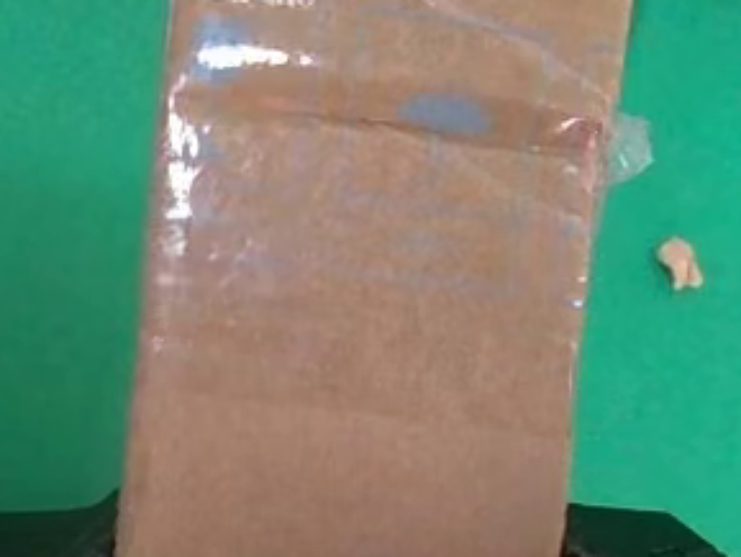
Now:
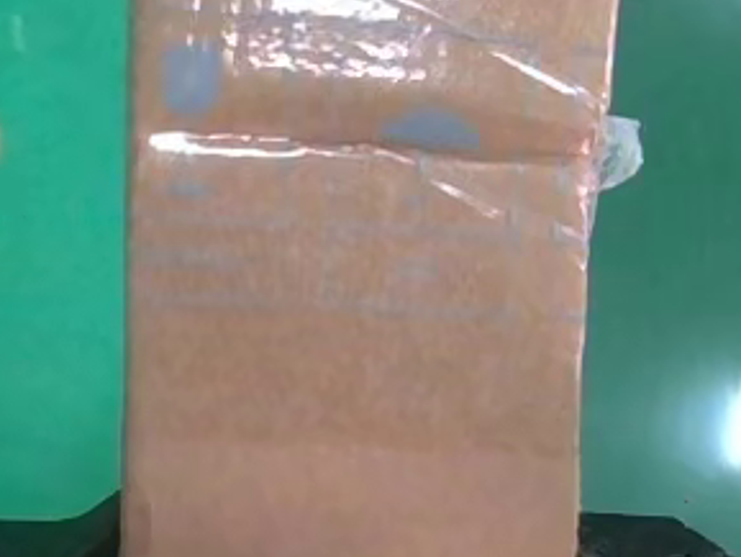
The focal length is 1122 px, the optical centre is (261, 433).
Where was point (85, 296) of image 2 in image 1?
[740, 512]
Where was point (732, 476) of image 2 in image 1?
out of view
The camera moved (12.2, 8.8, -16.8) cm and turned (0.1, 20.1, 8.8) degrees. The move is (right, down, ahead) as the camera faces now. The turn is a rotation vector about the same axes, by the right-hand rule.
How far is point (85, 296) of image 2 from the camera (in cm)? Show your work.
In image 1: (740, 512)
Lens distortion: small
With the camera's turn undone = (740, 512) rotated by (-0.1, -20.1, -8.8) degrees = (327, 468)
Parallax in x = 327 - 85 = 242 px
Pixels from centre = 327 - 261 = 66 px
Depth = (focal length * move right - pixels from centre * move ahead) / parallax = (1122 * 12.2 - 66 * (-16.8)) / 242 = (13688.4 - (-1108.8)) / 242 = 14797.2 / 242 = 61.1 cm
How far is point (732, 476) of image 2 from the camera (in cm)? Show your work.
In image 1: out of view, so can't triangulate
Depth: about 73.8 cm
